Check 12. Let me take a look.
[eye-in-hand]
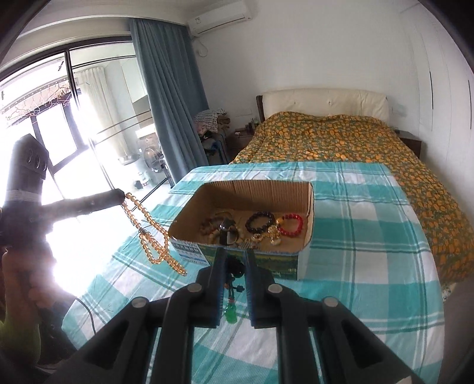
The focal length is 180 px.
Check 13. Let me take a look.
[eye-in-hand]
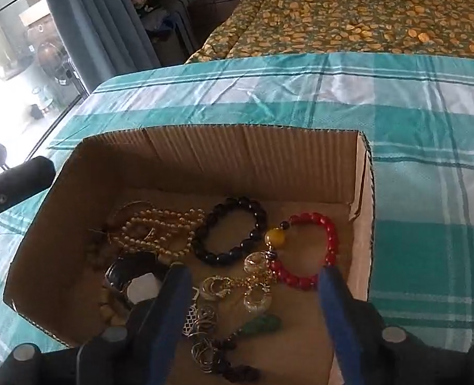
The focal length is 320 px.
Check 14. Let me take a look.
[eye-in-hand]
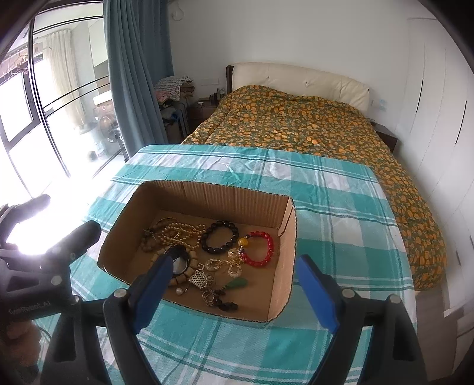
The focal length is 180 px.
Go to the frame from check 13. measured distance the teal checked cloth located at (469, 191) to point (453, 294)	0.11 m.
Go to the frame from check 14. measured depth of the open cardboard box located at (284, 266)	0.25 m.
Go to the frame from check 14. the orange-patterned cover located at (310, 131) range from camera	1.34 m.
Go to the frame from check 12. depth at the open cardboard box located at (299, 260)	0.27 m.
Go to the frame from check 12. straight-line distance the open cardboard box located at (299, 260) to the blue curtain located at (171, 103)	1.93 m.
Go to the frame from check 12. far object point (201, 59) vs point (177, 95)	Point (201, 59).
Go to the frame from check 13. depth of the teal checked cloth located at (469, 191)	0.26 m.
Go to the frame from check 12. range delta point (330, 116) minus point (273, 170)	1.05 m.
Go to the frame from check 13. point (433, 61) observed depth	0.41 m.
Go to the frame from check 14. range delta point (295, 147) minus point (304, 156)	0.57 m.
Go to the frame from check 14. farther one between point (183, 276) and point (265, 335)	Point (183, 276).
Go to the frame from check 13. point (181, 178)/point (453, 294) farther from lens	Point (181, 178).
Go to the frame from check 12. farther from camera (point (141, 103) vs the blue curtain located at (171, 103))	Point (141, 103).
